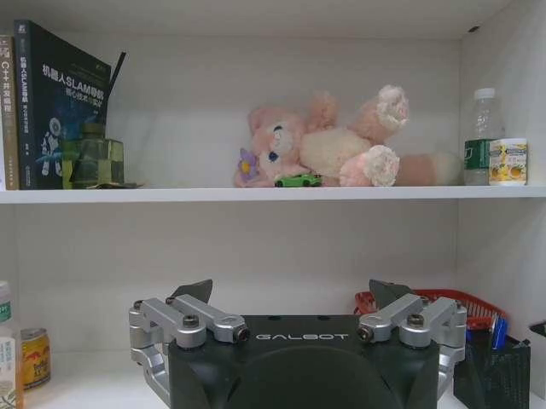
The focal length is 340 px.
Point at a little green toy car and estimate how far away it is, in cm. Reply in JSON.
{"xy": [299, 180], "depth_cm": 55.6}
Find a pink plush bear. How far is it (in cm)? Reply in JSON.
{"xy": [328, 144], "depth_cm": 60.7}
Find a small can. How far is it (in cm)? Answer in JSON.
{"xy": [35, 358], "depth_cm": 57.9}
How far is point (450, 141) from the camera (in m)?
0.743
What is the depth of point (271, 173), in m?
0.633
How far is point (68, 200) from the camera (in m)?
0.470
